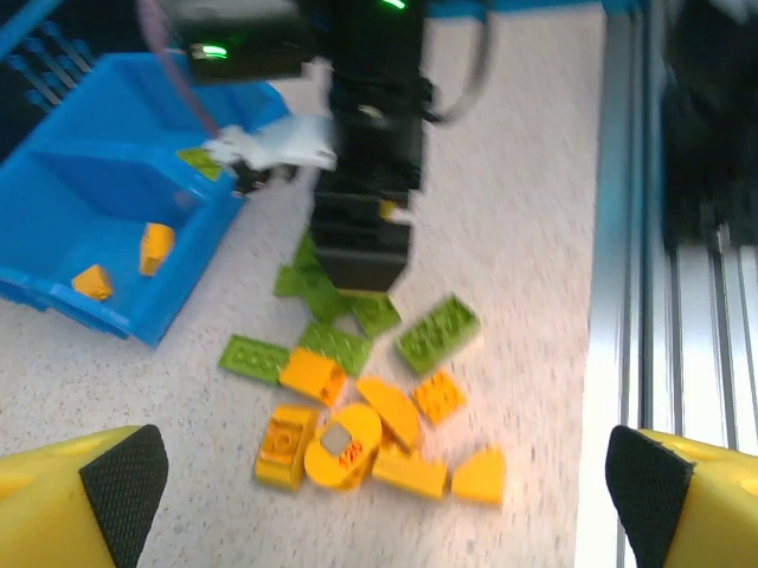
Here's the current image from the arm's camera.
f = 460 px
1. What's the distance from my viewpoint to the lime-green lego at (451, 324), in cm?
Estimated at 35.8cm.
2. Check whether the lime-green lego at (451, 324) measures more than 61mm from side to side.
No.
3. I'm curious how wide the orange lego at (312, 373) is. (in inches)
1.3in wide.
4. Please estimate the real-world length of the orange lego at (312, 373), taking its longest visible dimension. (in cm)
Approximately 4.7cm.
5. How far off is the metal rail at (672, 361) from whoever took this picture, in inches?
Close to 12.9in.
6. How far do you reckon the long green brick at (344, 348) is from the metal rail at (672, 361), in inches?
Looks like 9.7in.
